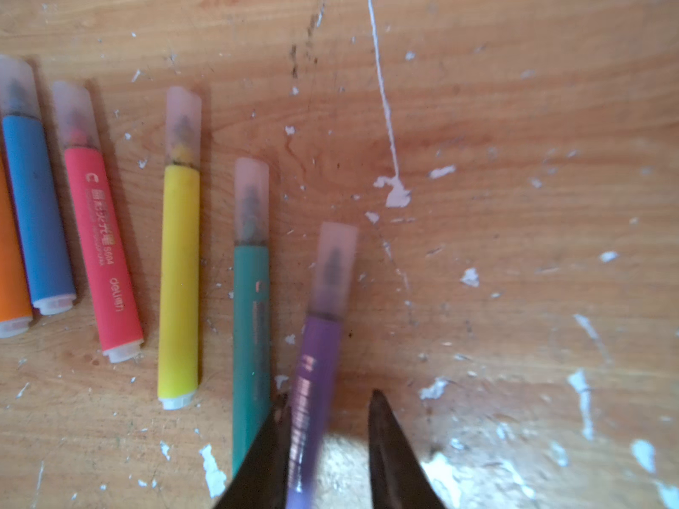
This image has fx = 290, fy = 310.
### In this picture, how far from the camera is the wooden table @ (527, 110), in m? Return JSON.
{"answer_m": 0.122}

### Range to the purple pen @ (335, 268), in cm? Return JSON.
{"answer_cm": 12.7}

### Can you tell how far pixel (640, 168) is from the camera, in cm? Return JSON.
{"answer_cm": 11.7}

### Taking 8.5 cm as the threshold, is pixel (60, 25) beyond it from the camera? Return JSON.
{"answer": true}

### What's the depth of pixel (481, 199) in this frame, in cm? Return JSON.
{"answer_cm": 12.2}

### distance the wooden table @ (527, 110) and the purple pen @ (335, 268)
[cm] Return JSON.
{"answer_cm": 10.1}

